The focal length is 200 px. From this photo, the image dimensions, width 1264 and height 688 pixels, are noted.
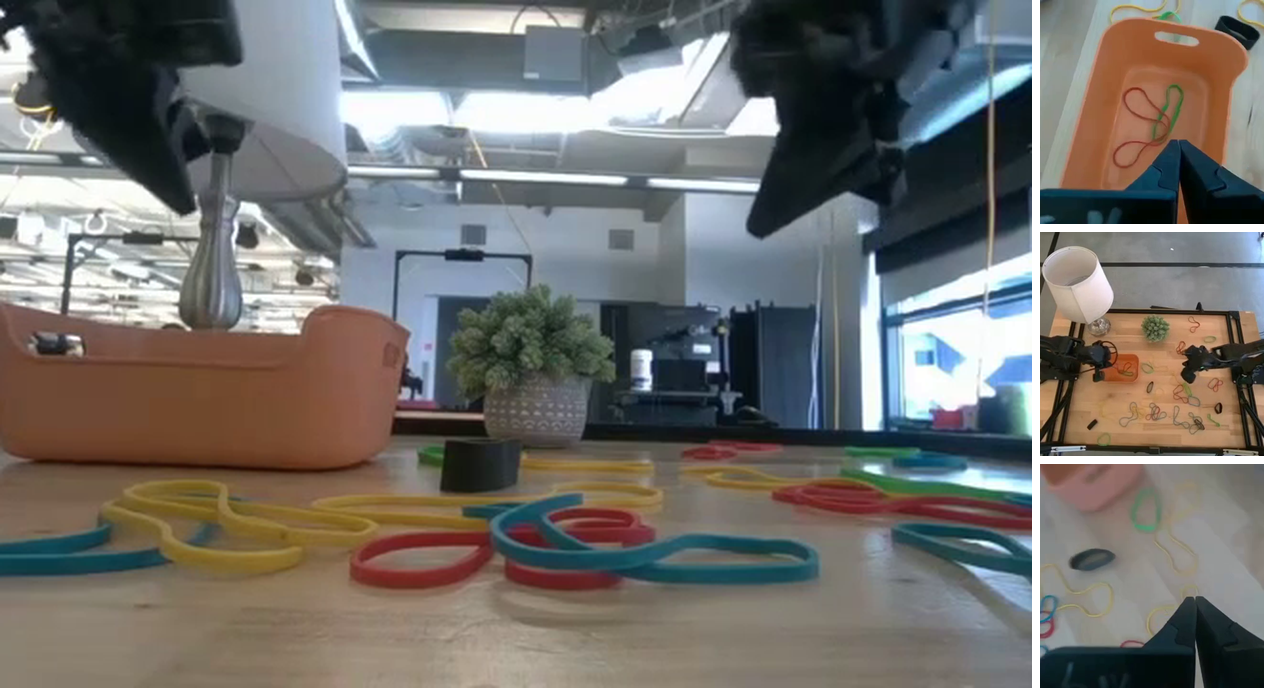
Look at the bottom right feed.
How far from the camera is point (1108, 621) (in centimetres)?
27.3

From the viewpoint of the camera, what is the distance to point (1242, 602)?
0.752 feet

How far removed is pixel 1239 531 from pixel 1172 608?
132 millimetres

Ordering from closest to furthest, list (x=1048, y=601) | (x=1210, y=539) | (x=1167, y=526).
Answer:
(x=1210, y=539)
(x=1167, y=526)
(x=1048, y=601)

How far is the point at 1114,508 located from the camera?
31.4 cm

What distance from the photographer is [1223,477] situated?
0.275 meters

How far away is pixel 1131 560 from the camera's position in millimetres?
284

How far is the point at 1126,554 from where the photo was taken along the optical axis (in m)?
0.289

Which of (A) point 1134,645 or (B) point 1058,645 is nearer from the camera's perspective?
(A) point 1134,645

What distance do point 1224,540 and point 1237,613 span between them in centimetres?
9.4

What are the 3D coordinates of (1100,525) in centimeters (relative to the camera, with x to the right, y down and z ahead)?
(-7.6, -7.6, 31.4)

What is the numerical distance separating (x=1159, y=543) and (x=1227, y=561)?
0.094 m

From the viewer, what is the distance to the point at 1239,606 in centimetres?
22.9

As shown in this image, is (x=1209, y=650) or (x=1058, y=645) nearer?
(x=1209, y=650)

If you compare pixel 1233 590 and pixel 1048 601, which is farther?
pixel 1048 601

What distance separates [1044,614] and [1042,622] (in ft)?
0.037

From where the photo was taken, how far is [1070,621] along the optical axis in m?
0.289

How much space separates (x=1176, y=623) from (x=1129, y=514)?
0.846 feet

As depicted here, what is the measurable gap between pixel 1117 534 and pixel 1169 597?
0.401 ft

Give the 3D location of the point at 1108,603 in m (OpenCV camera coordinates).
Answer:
(-0.057, 0.037, 0.279)

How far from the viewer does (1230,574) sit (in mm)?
241

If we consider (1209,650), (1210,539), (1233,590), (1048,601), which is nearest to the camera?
(1209,650)

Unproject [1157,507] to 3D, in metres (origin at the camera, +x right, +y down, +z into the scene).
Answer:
(0.009, -0.100, 0.293)
